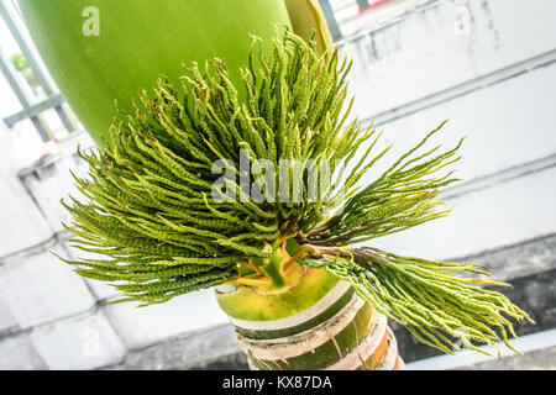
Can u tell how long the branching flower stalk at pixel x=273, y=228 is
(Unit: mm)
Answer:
550 mm
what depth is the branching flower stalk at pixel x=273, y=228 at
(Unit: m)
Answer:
0.653 m
